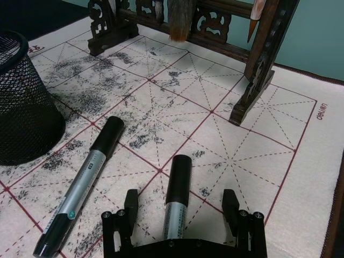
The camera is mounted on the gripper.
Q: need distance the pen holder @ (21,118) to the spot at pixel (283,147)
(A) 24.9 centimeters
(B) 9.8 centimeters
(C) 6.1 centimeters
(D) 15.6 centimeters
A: A
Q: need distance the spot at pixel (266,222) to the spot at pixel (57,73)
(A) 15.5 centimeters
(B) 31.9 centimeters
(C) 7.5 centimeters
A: B
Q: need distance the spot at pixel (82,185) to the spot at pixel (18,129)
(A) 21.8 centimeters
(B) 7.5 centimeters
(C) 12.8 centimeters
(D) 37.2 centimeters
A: B
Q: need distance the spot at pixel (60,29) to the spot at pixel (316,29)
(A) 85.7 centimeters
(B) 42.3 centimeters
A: B
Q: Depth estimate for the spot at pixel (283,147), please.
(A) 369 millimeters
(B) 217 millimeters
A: B
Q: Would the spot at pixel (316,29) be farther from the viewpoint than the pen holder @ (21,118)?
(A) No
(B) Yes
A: B
